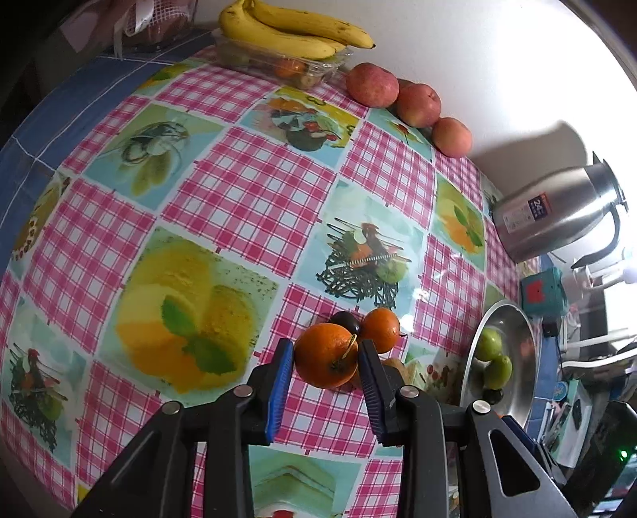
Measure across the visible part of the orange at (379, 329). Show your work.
Physical span ~ 3.2 cm
Edge pixels: (363, 319), (398, 340)
Apparent span = sqrt((398 - 363)**2 + (340 - 319)**2) = 41 px
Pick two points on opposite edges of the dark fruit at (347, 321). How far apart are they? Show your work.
Physical span ~ 2.2 cm
Edge pixels: (333, 314), (359, 327)
Apparent span = sqrt((359 - 333)**2 + (327 - 314)**2) = 29 px
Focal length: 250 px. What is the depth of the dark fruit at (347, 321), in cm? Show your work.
Distance from the camera = focal length * physical span / apparent span = 250 * 2.2 / 29 = 19.0 cm
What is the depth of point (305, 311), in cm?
19.2
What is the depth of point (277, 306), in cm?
18.5
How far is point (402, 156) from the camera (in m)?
0.283
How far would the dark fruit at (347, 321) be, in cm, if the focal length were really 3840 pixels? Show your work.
Distance from the camera = focal length * physical span / apparent span = 3840 * 2.2 / 29 = 291.3 cm
